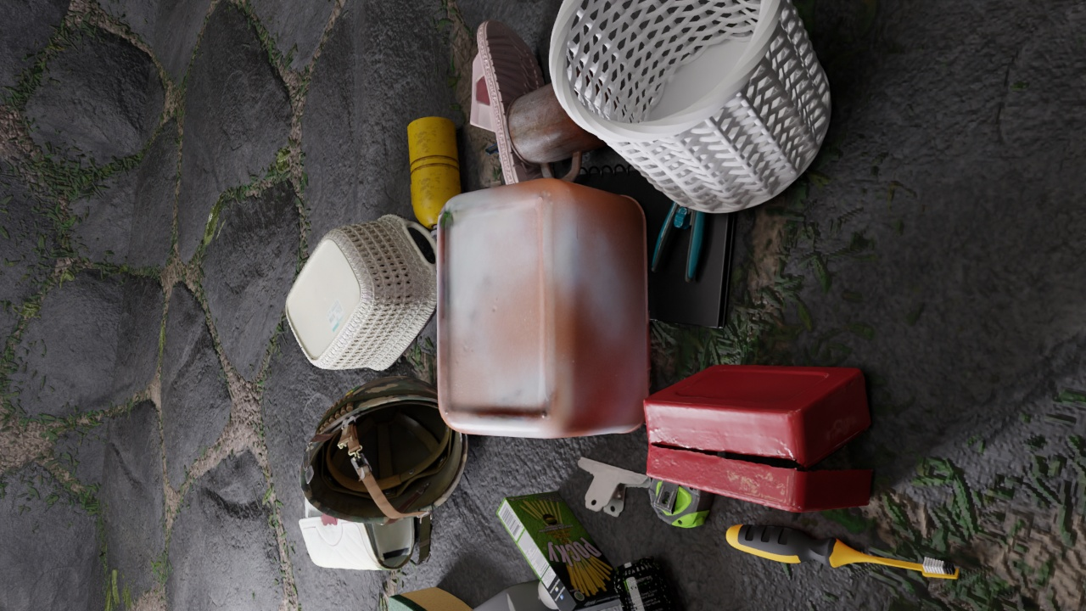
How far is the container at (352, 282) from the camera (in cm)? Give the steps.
Endpoints: (382, 215), (382, 370)
Physical span ≈ 23.2 cm
Apparent span = 370 − 215 = 155 px
Focal length ≈ 780 px
Depth = focal length × physical span ÷ apparent span = 780 × 23.2 ÷ 155 = 116.7 cm
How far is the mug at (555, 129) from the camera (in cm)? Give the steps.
Endpoints: (513, 101), (578, 173)
Physical span ≈ 11.2 cm
Apparent span = √((578 − 513)² + (173 − 101)²) = 97 px
Depth = focal length × physical span ÷ apparent span = 780 × 11.2 ÷ 97 = 90.1 cm
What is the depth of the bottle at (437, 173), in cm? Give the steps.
Endpoints: (424, 116), (433, 228)
Physical span ≈ 15.8 cm
Apparent span = √((433 − 424)² + (228 − 116)²) = 112 px
Depth = focal length × physical span ÷ apparent span = 780 × 15.8 ÷ 112 = 110.0 cm
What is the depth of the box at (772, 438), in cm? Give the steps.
Endpoints: (645, 426), (870, 426)
Physical span ≈ 19.1 cm
Apparent span = 870 − 645 = 225 px
Depth = focal length × physical span ÷ apparent span = 780 × 19.1 ÷ 225 = 66.2 cm
